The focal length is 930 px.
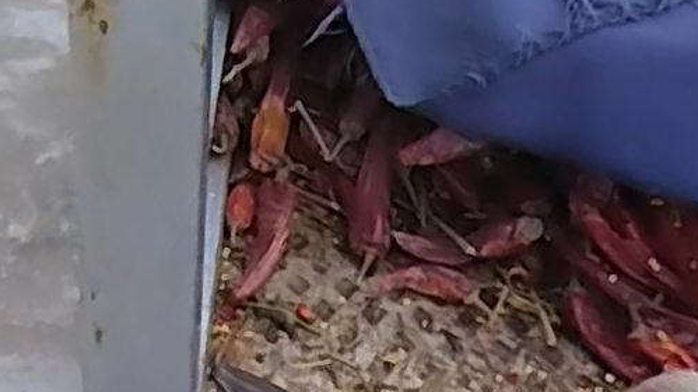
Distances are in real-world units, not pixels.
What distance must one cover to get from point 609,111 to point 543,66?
0.038 meters

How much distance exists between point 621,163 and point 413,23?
132 millimetres

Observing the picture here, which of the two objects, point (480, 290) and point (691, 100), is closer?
point (691, 100)

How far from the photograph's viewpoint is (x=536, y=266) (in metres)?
0.546

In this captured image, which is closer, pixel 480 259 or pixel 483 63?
pixel 483 63

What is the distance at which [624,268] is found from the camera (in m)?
0.491

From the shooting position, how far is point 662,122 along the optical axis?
0.462m

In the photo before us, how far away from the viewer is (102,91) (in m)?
0.259

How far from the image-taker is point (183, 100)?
0.262 meters

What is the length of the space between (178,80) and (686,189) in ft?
0.991

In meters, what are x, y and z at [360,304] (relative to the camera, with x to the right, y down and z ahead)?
(0.005, 0.058, 0.502)

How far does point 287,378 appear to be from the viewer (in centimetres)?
44.9

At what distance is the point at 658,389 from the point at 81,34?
21.8cm

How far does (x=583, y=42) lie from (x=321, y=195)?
0.185 m

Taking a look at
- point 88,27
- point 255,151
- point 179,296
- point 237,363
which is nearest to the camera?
point 88,27

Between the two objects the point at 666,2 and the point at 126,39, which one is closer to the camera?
the point at 126,39

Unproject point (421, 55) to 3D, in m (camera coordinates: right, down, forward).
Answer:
(0.039, -0.076, 0.504)

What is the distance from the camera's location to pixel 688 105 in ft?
1.499

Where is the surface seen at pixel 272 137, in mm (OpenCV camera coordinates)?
(-49, -37, 584)

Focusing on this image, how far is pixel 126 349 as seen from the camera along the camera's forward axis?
0.307 m

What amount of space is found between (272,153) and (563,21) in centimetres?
19.7

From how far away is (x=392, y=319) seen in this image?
49.5 centimetres

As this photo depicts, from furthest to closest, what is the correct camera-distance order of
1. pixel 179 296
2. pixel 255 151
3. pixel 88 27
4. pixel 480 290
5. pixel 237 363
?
pixel 255 151 > pixel 480 290 > pixel 237 363 > pixel 179 296 > pixel 88 27
